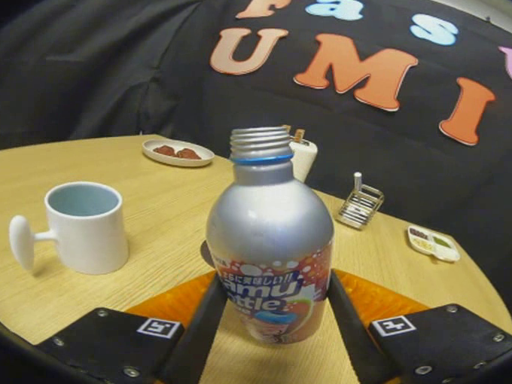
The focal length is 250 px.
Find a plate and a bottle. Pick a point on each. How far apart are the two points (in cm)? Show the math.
Plate: at (174, 161), depth ≈ 55.3 cm
Bottle: at (271, 221), depth ≈ 10.2 cm
Gap in the image plane ≈ 24.6 cm
Depth gap = 55.3 − 10.2 = 45.1 cm
Total distance = √(gap in the image plane² + depth gap²) = √(24.6² + 45.1²) = 51.4 cm
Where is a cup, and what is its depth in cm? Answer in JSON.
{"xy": [83, 204], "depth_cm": 20.7}
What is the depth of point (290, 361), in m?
0.176
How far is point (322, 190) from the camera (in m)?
0.847
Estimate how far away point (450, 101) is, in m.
0.598
